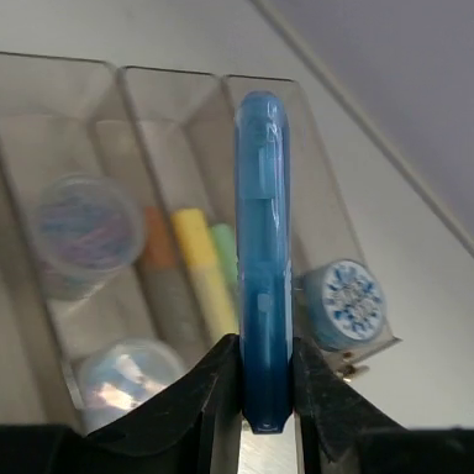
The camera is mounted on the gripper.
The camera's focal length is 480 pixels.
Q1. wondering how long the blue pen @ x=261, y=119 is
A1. Approximately 8.5 cm.

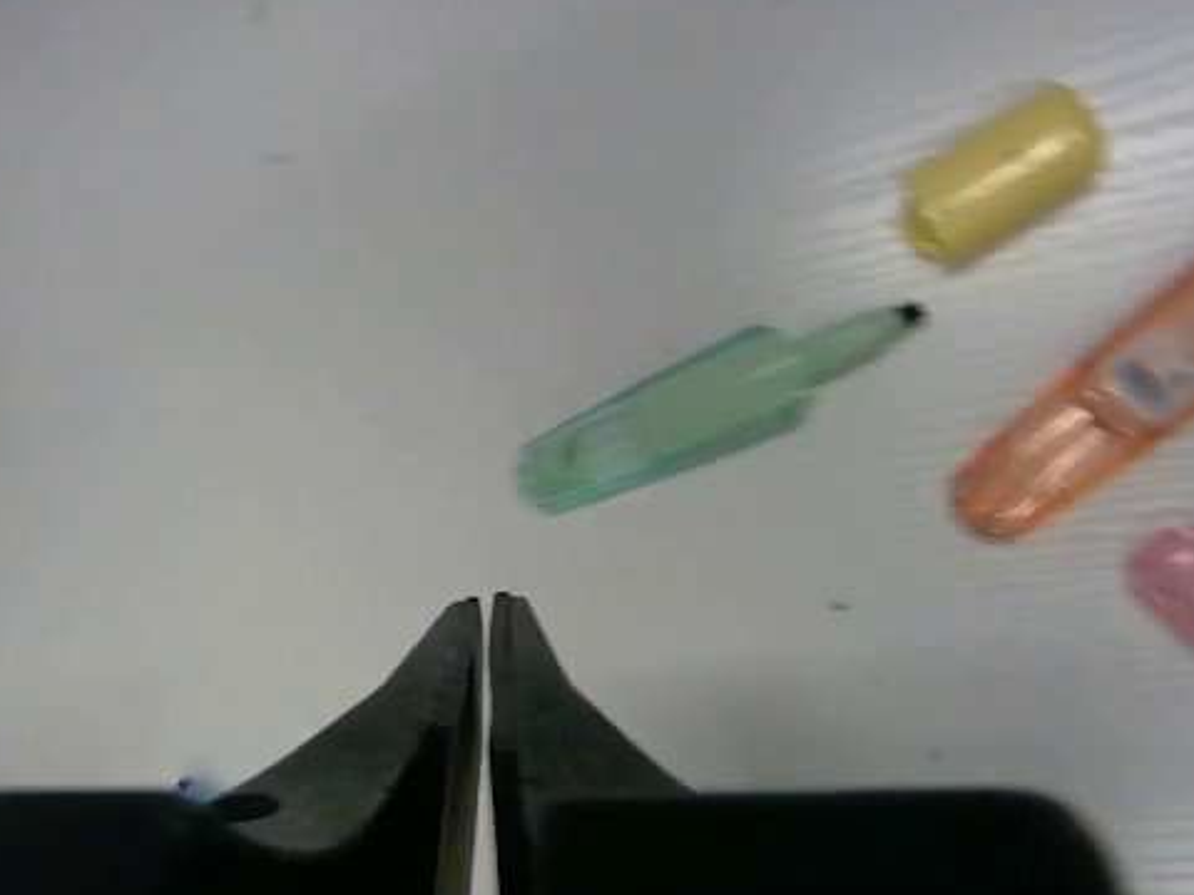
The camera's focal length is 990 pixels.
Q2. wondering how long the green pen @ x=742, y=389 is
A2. Approximately 12.1 cm.

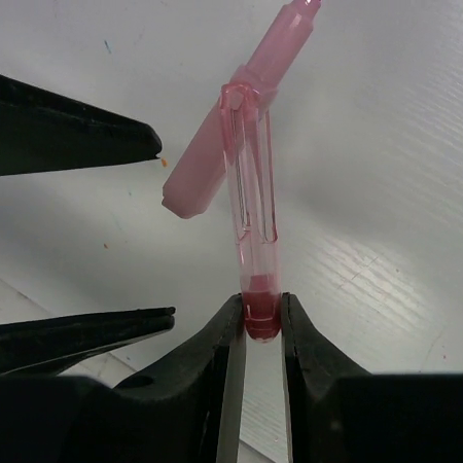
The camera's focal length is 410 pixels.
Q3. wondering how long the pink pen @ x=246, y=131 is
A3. Approximately 8.0 cm.

